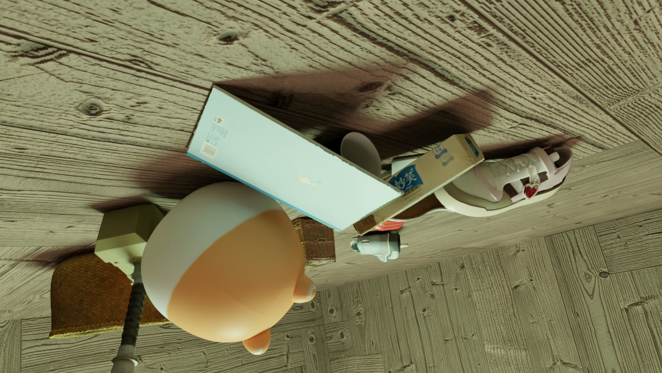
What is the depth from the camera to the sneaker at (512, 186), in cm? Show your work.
Opposite edges: (437, 200), (572, 157)
Actual size across the view ≈ 27.1 cm
Size in pixels = √((572 − 437)² + (200 − 157)²) = 142 px
Focal length ≈ 470 px
Distance from the camera = focal length × actual size ÷ size in pixels = 470 × 27.1 ÷ 142 = 89.7 cm
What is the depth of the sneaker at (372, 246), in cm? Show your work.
Opposite edges: (351, 248), (401, 245)
Actual size across the view ≈ 17.2 cm
Size in pixels = √((401 − 351)² + (248 − 245)²) = 50 px
Distance from the camera = focal length × actual size ÷ size in pixels = 470 × 17.2 ÷ 50 = 161.7 cm
